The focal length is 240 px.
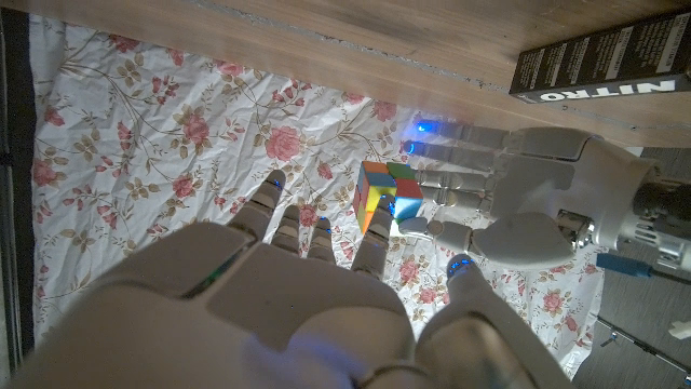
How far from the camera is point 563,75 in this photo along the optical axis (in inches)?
9.24

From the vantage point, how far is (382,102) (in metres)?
0.613

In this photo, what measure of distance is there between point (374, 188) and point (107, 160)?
643 millimetres

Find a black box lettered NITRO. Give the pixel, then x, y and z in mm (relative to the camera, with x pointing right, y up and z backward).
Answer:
(599, 65), at (217, 111, -211)

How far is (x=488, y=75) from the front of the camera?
34.6 cm

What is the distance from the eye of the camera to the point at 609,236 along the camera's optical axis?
0.549ft

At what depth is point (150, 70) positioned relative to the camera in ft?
1.666

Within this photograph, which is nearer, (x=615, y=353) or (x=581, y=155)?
(x=581, y=155)

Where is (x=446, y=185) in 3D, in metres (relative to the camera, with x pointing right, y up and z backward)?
(0.102, 0.017, -0.254)

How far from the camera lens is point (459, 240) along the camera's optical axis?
19.9cm

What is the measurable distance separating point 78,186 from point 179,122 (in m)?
0.254

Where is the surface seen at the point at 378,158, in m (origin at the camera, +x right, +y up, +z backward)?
(0.074, 0.107, -0.627)

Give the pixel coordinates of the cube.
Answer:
(390, 189)

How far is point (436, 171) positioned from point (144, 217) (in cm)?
65.1

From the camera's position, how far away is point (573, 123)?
49.9 centimetres

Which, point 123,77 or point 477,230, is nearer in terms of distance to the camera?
point 477,230

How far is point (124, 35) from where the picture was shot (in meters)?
0.465

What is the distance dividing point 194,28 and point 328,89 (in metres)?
0.279

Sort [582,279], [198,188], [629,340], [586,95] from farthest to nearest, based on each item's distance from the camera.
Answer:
1. [629,340]
2. [582,279]
3. [198,188]
4. [586,95]
